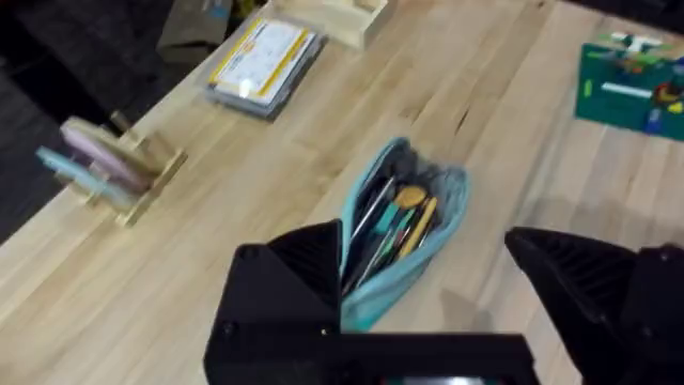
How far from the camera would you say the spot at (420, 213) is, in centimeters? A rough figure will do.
46 cm
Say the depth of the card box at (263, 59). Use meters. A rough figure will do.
0.59 m
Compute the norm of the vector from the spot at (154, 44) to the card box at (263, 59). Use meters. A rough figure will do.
1.72 m
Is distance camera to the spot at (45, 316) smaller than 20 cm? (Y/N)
N
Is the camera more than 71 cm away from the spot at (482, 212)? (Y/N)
N
